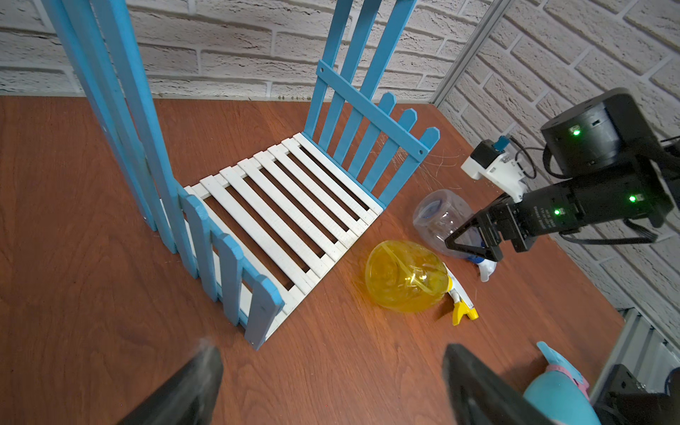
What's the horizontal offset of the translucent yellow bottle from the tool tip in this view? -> The left/right gap between the gripper fingers and the translucent yellow bottle measures 8.9 cm right.
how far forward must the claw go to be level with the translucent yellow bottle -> The remaining forward travel before the fingers are even with the translucent yellow bottle is 16.7 cm.
